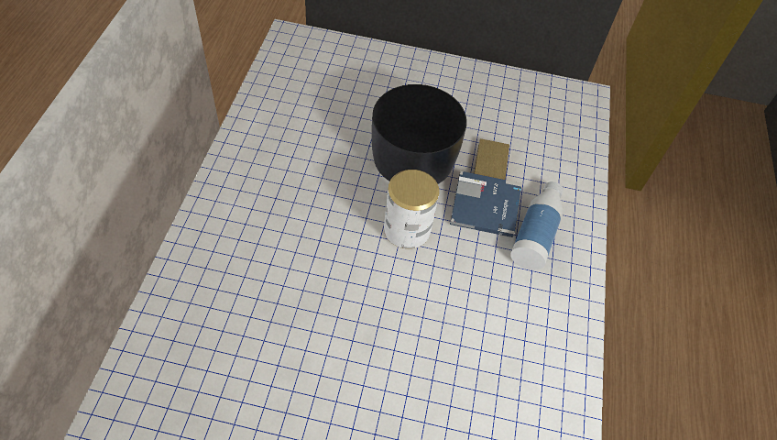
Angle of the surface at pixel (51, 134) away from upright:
1°
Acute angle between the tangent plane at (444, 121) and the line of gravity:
4°
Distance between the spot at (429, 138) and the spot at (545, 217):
26.1cm
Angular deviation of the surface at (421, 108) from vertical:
3°
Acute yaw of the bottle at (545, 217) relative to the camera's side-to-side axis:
66°
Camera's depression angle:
55°
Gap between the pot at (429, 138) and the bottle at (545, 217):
13.8cm
